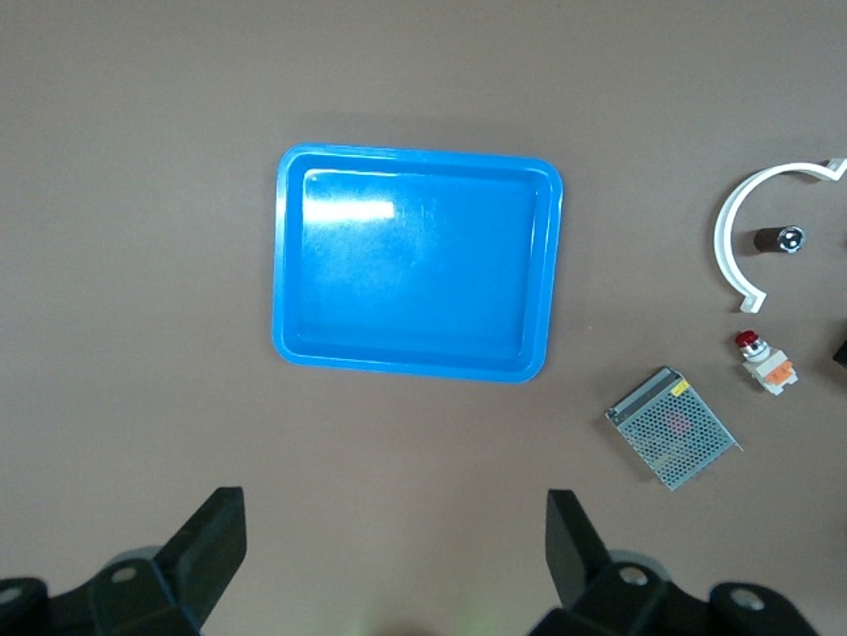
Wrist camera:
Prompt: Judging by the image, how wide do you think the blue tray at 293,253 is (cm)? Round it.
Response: Somewhere near 34 cm.

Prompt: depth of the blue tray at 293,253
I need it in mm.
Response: I'd estimate 632 mm.

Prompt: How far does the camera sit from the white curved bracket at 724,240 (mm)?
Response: The white curved bracket at 724,240 sits about 598 mm away.

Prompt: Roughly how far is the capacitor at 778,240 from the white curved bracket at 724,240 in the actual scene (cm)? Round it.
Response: I get 5 cm.

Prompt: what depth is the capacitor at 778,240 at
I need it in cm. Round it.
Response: The capacitor at 778,240 sits about 58 cm away.

